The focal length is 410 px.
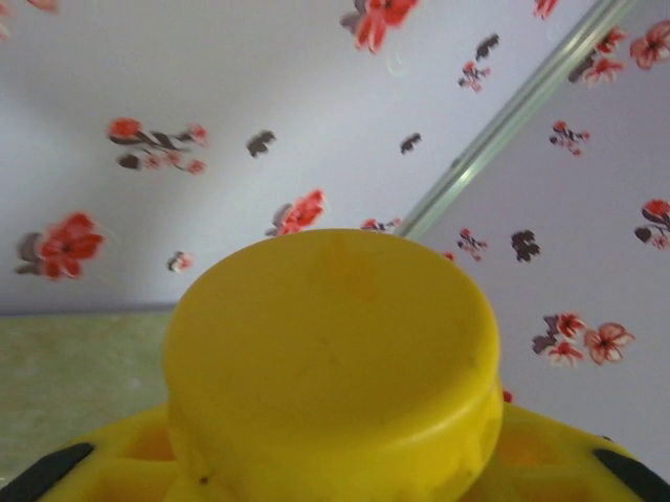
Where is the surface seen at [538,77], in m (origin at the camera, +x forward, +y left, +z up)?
(0.710, -0.354, 0.301)

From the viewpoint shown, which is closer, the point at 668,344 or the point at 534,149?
the point at 668,344

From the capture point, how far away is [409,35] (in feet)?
1.738

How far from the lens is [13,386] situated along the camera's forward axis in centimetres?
47.2

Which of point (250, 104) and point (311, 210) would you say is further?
point (311, 210)

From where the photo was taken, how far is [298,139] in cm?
56.8

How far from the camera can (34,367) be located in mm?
499

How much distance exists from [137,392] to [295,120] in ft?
1.383

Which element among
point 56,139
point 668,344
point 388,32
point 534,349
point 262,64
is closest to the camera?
point 56,139

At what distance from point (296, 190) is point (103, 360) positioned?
0.363m

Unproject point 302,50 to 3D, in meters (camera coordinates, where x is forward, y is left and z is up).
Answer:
(0.473, 0.038, 0.231)

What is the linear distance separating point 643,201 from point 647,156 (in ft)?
0.226

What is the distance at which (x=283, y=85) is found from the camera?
49.4cm

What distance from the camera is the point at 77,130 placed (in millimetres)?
416

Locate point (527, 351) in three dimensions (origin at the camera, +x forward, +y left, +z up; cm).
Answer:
(71.6, -33.6, -17.8)

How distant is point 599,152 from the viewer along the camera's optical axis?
0.661 m

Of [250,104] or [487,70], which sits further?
[487,70]

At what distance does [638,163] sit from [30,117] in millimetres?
792

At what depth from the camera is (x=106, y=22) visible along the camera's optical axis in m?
0.361

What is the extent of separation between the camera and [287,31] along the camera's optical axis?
0.448 meters

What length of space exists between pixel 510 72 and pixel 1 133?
2.300 feet

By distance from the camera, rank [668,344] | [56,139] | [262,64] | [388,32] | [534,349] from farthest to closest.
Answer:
[534,349], [668,344], [388,32], [262,64], [56,139]

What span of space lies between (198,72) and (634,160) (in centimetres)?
64.0
